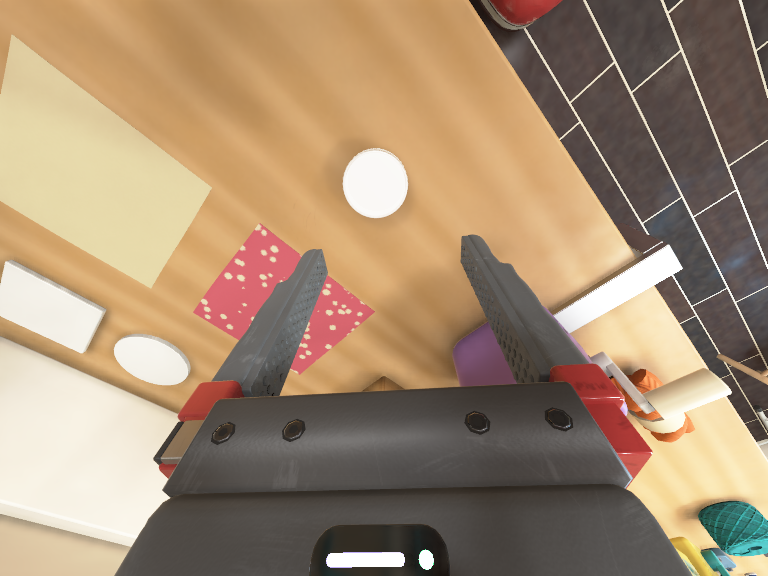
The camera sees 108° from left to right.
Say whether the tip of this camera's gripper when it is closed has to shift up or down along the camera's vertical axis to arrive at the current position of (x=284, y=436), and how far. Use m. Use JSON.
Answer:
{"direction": "down", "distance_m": 0.050}

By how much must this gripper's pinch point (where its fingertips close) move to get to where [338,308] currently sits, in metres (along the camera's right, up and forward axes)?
(-0.060, -0.044, 0.170)

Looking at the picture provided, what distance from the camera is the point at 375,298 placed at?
32.9 centimetres

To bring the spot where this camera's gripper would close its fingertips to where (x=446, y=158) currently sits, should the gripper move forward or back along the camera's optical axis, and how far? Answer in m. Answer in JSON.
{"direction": "forward", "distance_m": 0.081}

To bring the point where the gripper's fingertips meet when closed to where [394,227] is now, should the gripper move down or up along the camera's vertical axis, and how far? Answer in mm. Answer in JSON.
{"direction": "up", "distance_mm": 42}

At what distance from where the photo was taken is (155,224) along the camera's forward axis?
11.24 inches

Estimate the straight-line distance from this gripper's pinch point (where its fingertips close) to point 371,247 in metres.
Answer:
0.131

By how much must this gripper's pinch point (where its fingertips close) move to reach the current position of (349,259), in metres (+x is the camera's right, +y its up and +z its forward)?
(-0.042, 0.011, 0.135)

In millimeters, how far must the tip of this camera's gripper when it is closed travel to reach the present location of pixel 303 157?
149

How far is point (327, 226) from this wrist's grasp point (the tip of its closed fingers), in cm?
13.9

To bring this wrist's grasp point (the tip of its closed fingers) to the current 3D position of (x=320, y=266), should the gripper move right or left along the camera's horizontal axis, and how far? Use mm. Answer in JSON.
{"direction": "left", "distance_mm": 41}

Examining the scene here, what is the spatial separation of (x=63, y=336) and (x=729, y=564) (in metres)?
1.517

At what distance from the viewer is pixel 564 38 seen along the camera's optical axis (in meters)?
0.847

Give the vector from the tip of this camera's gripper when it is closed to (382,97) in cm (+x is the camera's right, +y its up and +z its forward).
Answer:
(-0.6, 13.4, 5.8)

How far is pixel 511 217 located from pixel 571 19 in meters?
1.005

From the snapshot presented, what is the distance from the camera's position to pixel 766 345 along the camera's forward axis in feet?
4.829

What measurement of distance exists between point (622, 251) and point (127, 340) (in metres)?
0.599

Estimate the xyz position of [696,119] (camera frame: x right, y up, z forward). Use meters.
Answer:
(1.063, 0.573, 0.949)

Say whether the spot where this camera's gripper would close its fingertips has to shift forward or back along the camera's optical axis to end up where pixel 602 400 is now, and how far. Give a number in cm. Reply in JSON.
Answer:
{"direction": "back", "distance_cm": 10.2}

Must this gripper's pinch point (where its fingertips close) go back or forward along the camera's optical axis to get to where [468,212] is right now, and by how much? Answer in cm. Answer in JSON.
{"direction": "forward", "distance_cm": 10.6}
